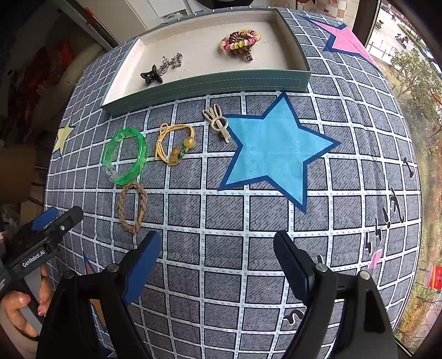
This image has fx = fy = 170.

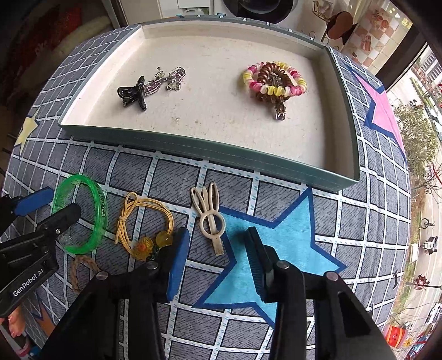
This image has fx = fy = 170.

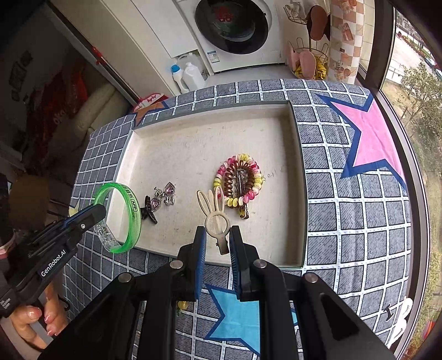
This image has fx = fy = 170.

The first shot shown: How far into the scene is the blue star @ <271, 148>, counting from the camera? 16.2cm.
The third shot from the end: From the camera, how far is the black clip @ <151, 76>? 20.1cm.
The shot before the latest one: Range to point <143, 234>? 12.3cm.
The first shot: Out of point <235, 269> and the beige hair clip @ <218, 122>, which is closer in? Point <235, 269>.
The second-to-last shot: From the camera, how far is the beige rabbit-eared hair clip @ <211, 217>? 12.5cm.
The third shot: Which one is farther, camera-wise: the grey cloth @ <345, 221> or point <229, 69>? Point <229, 69>.
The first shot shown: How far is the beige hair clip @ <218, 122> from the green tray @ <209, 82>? 5.0cm.
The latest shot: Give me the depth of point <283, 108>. 21.0cm.
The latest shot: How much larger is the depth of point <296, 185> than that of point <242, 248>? 10.2cm.
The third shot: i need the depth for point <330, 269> 14.6cm.
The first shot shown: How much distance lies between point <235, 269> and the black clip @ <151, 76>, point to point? 27.6cm.
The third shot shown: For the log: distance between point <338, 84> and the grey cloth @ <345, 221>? 25.0cm.
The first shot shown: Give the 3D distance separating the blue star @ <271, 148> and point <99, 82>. 41.5cm.
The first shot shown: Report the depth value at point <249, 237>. 15.4cm.
